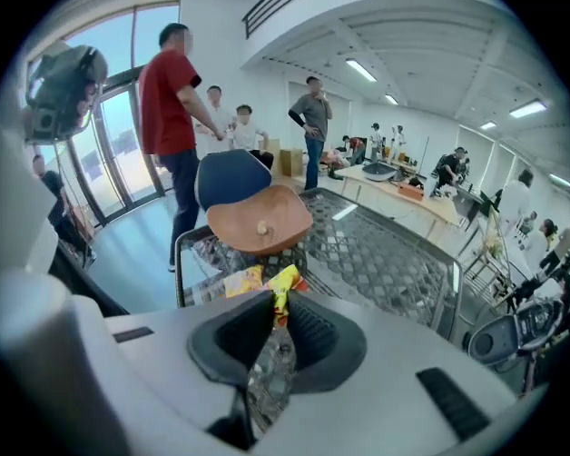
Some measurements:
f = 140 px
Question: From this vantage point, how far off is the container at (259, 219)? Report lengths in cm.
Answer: It's about 40.1 cm away.

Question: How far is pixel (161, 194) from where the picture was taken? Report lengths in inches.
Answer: 93.7 in.

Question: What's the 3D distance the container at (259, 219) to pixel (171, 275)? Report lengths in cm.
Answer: Just about 145.2 cm.

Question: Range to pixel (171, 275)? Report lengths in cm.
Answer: 116.0 cm from the camera.

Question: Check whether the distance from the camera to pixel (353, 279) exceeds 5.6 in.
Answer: Yes.

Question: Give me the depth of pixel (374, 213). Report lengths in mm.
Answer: Roughly 448 mm from the viewpoint.

